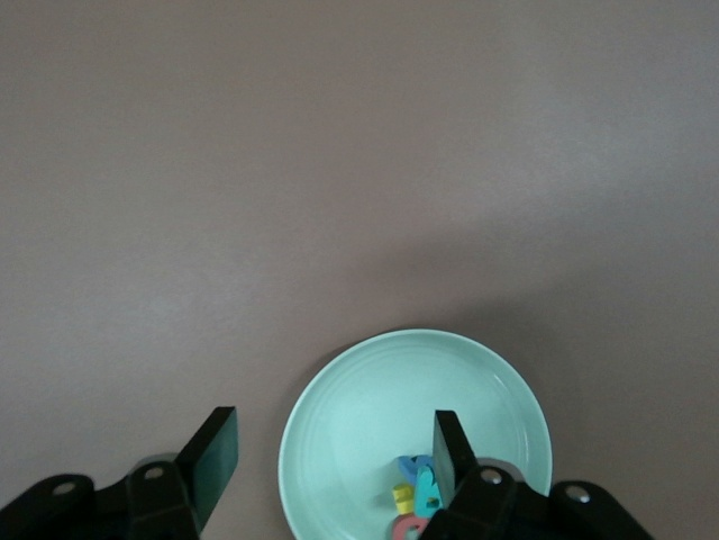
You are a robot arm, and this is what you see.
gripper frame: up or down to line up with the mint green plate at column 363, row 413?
down
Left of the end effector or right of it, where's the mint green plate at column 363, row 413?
right
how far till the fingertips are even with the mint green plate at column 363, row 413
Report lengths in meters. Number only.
0.166
